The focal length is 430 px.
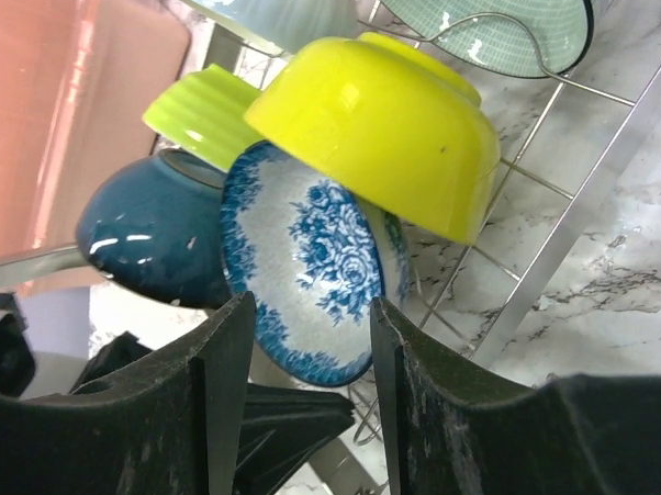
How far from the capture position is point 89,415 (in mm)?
49

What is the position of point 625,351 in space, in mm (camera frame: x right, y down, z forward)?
(134, 47, 194)

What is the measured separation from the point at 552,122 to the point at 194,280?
211 mm

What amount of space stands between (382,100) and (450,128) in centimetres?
2.5

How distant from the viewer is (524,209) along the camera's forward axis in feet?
0.749

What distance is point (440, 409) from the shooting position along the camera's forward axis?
2.31 inches

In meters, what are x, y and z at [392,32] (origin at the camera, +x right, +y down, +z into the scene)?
(0.042, -0.147, 0.293)

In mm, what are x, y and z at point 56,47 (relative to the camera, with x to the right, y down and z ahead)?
(-271, -197, 419)

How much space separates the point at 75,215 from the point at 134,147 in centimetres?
11.5

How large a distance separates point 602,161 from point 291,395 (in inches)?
6.20

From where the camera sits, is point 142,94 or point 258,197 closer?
point 258,197

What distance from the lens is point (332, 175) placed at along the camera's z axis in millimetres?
138

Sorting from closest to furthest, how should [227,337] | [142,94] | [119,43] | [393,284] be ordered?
[227,337] < [393,284] < [119,43] < [142,94]

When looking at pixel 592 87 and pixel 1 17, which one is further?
pixel 1 17

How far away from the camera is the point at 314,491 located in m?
0.329

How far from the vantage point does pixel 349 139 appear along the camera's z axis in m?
0.139

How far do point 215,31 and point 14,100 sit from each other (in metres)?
0.262

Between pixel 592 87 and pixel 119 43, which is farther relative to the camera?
pixel 119 43

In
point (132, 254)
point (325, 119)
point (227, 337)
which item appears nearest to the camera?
point (227, 337)

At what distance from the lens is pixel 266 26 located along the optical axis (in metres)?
0.198

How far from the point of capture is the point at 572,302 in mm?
210

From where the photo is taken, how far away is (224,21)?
217mm

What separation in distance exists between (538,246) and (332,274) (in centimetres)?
10.8
